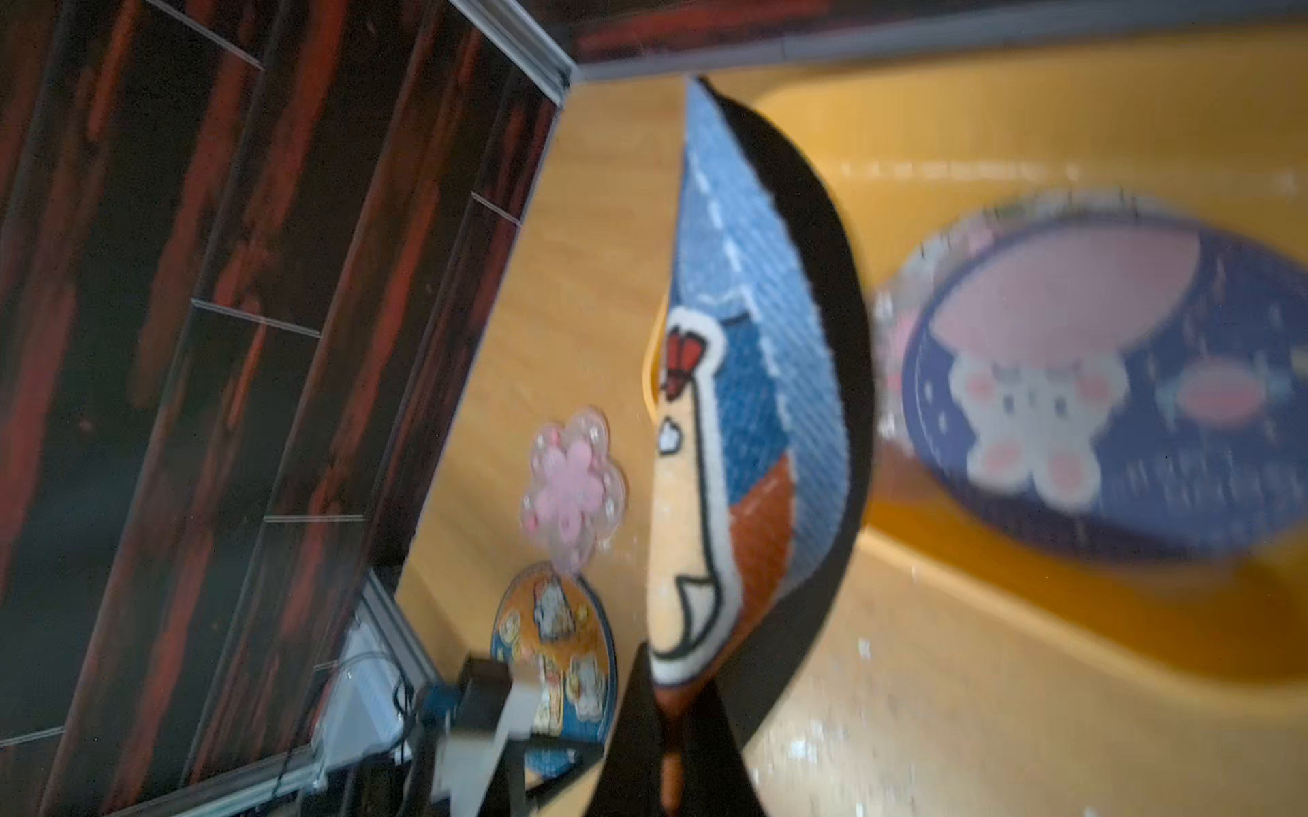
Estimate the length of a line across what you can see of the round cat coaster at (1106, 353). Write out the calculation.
Real span ≈ 17.4 cm
Edges: (1104, 210), (1104, 557)
Span in pixels = 557 - 210 = 347 px
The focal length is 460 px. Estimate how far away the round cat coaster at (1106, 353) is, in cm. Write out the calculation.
Distance from the camera = focal length * real span / span in pixels = 460 * 17.4 / 347 = 23.1 cm
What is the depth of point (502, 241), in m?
0.67
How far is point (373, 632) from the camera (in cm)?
65.8
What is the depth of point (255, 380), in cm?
52.5
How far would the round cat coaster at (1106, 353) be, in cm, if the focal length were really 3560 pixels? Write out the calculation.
Distance from the camera = focal length * real span / span in pixels = 3560 * 17.4 / 347 = 178.5 cm
